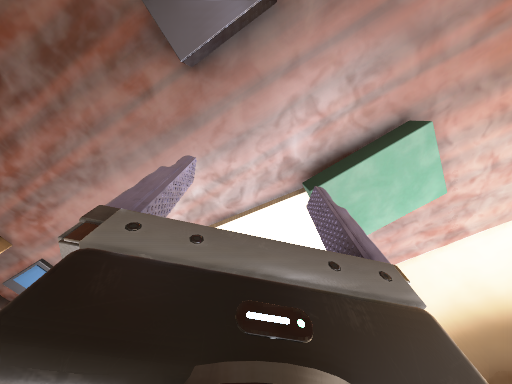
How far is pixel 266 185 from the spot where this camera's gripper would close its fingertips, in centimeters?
15.0

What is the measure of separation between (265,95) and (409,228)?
1.162 feet

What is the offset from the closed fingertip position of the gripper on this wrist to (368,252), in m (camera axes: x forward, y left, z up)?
(-0.080, -0.061, -0.040)

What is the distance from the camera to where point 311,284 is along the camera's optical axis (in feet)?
0.203

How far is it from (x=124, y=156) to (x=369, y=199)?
1.253 feet

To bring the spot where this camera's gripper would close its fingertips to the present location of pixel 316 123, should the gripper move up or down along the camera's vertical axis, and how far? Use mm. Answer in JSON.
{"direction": "up", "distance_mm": 94}

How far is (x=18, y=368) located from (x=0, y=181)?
0.497m

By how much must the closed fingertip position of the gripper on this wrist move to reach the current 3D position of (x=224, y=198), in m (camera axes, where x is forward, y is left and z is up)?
(0.159, 0.054, -0.019)

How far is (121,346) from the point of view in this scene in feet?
0.118

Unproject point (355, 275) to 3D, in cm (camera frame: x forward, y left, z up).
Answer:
(7.1, -3.6, -3.0)

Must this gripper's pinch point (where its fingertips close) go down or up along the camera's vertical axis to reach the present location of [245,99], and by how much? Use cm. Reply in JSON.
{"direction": "up", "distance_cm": 12.3}

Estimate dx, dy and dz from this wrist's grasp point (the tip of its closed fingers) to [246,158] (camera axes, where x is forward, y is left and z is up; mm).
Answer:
(129, 14, 46)

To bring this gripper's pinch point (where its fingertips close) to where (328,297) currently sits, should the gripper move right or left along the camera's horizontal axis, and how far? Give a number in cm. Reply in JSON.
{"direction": "right", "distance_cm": 2.3}

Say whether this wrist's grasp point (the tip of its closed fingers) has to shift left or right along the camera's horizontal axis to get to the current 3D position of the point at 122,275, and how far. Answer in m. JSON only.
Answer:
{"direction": "left", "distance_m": 0.031}

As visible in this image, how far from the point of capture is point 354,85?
0.271 meters

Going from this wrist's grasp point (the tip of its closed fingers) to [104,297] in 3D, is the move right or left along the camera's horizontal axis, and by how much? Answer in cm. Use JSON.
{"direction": "left", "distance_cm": 3.1}

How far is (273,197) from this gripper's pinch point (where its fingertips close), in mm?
162

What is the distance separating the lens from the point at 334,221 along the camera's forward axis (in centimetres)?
13.6

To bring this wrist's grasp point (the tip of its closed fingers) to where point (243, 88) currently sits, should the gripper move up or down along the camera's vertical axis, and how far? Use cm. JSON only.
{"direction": "up", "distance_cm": 13.5}

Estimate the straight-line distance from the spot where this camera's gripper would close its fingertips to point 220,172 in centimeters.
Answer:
15.2
